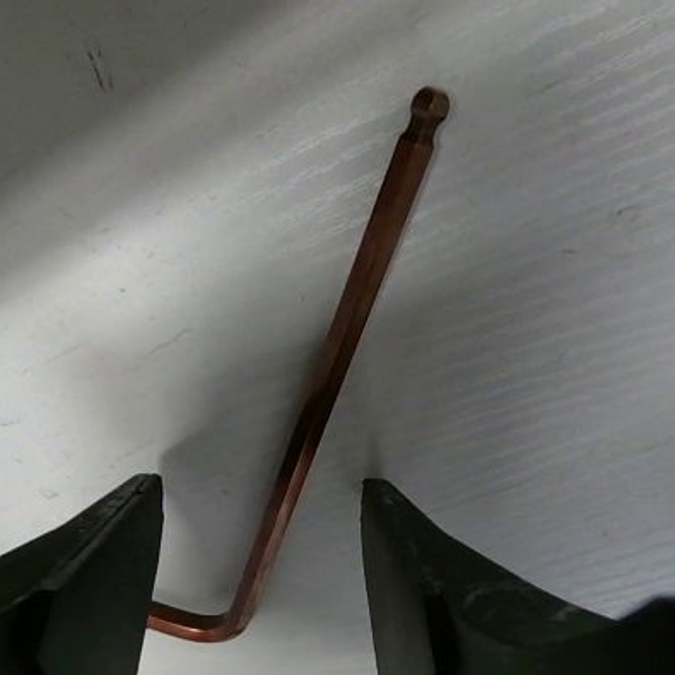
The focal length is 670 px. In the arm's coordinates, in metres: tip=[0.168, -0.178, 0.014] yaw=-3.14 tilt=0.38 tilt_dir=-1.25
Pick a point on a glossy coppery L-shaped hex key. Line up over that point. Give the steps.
Glossy coppery L-shaped hex key: pixel (410, 158)
Going straight down, the gripper lands at: (262, 479)
Gap right in the image ≈ 0.027 m
Gap up in the image ≈ 0.071 m
Image right, in the arm's axes = (cos(yaw), sin(yaw)) = (cos(-3.14), sin(-3.14)) = (-1.000, -0.002)
Image up, in the arm's axes = (-sin(yaw), cos(yaw)) = (0.002, -1.000)
Move = gap right × image right + gap up × image up = 0.027 × (-1.000, -0.002) + 0.071 × (0.002, -1.000) = (-0.027, -0.071) m
New position = tip + move = (0.168, -0.178) + (-0.027, -0.071) = (0.141, -0.249) m
Length of the move = √((-0.027)² + (-0.071)²) = 0.076 m
Lined up before moving (within 0.02 m)? 0.076 ≥ 0.02, so no
